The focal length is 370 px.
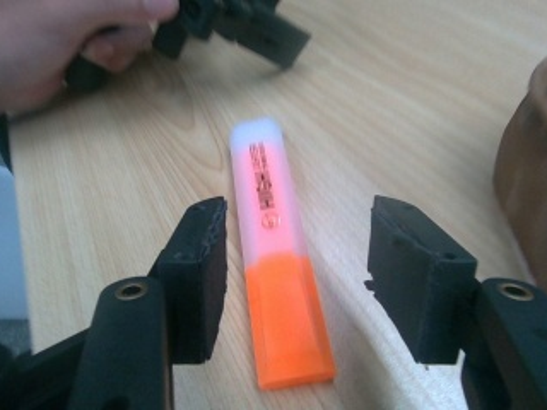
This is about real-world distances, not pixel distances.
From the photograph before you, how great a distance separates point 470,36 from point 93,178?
0.232m

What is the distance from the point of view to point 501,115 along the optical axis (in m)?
0.178

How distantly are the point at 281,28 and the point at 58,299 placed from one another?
0.569 ft

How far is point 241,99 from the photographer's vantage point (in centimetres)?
21.7

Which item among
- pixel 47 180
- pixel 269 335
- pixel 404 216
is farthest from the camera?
pixel 47 180

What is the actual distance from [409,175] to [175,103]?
0.143 metres

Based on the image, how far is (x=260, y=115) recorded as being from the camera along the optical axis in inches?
8.11

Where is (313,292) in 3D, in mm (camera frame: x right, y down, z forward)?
(14, 30, 128)

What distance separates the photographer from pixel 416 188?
160 millimetres

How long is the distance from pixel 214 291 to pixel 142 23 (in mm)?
153

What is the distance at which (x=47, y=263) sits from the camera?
164 mm

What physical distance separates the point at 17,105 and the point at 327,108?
0.182 m

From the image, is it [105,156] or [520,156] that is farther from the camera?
[105,156]

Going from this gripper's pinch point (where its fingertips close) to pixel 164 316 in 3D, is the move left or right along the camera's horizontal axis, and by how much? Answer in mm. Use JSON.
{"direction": "left", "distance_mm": 25}

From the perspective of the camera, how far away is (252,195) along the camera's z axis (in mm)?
153

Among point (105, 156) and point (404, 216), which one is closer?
point (404, 216)

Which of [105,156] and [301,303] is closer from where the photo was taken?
[301,303]

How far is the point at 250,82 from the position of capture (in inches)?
8.94

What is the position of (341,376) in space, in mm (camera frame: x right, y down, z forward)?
(22, 55, 119)

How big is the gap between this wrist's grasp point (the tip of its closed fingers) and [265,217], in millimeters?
35

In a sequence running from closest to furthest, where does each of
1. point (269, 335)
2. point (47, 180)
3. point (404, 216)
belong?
point (404, 216) < point (269, 335) < point (47, 180)

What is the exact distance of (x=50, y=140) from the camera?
0.223m

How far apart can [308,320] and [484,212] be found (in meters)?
0.084

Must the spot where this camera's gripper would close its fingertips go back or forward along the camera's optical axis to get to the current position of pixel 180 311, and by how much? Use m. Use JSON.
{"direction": "back", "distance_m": 0.039}

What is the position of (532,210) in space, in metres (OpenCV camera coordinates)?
(0.086, 0.002, 0.124)

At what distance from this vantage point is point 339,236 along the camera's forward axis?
151mm

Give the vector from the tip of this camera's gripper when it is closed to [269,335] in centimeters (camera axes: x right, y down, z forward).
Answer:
(-0.8, 3.6, 0.7)
